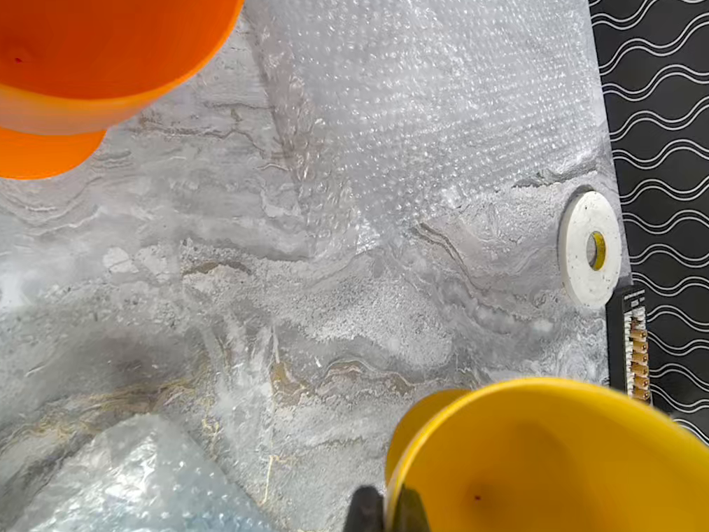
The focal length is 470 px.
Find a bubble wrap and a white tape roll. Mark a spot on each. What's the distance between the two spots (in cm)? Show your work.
Bubble wrap: pixel (415, 6), depth: about 36.4 cm
White tape roll: pixel (588, 231), depth: about 52.5 cm
Difference across the image: about 25.2 cm
Depth difference = 52.5 - 36.4 = 16.1 cm
Distance = sqrt(difference across the image^2 + depth difference^2) = sqrt(25.2^2 + 16.1^2) = 29.9 cm
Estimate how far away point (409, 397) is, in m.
0.37
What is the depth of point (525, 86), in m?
0.45
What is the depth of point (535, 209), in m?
0.47
